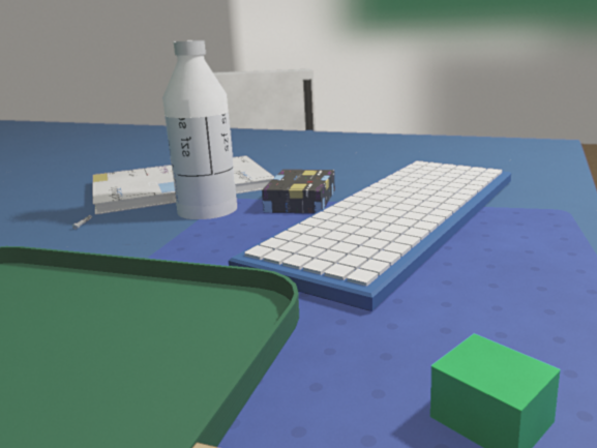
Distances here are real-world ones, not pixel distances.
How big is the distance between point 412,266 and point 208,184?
0.244 meters

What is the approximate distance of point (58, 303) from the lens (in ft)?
1.294

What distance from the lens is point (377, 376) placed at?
293 millimetres

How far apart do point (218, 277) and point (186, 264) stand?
2.8 centimetres

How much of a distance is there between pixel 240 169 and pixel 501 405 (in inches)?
21.02

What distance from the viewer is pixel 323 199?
0.560m

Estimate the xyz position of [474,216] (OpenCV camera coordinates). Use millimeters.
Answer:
(178, -7, 520)

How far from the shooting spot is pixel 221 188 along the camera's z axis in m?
0.558

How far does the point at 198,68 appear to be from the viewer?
0.524 metres

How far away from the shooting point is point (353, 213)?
49.9 cm

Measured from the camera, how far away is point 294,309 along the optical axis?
34.1 centimetres

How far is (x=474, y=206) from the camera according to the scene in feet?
1.684

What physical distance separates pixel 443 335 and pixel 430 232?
142mm

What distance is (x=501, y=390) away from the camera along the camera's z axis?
0.751 feet

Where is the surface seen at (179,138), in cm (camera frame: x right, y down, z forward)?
(-11.9, -8.7, 53.4)

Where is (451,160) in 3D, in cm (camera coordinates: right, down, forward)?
(22.2, -9.2, 74.5)
